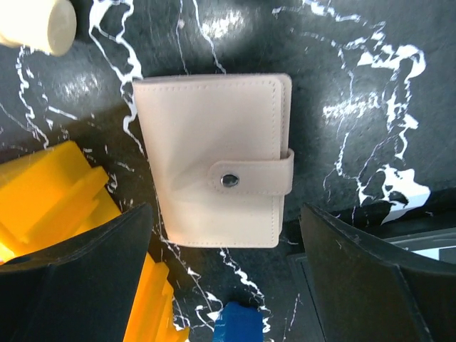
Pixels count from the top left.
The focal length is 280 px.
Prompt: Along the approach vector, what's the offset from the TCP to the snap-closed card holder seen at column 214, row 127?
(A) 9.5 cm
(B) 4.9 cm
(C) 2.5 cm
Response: C

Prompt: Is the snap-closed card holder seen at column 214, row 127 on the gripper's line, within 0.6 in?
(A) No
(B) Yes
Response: A

